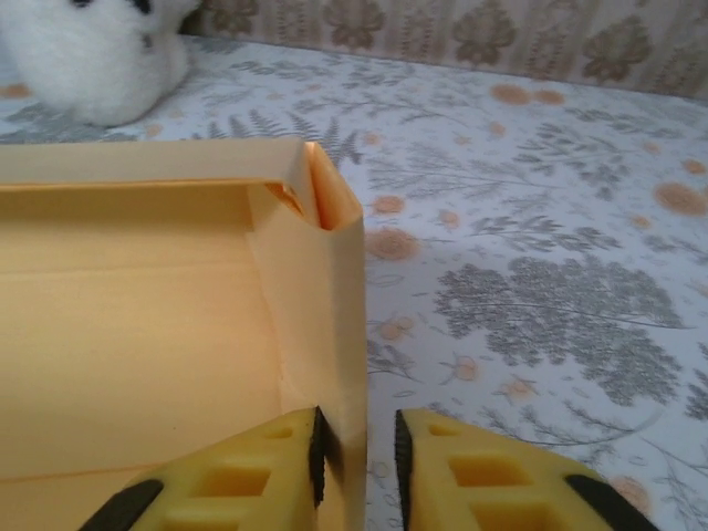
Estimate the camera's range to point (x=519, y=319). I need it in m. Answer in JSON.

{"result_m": 0.263}

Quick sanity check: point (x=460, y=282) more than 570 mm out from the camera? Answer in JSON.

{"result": false}

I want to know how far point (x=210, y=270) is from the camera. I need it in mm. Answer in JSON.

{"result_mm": 117}

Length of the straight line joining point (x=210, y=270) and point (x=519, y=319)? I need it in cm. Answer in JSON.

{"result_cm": 20.4}

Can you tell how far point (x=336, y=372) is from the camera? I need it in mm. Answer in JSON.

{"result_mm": 76}

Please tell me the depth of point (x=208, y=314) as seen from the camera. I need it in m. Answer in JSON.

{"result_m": 0.121}

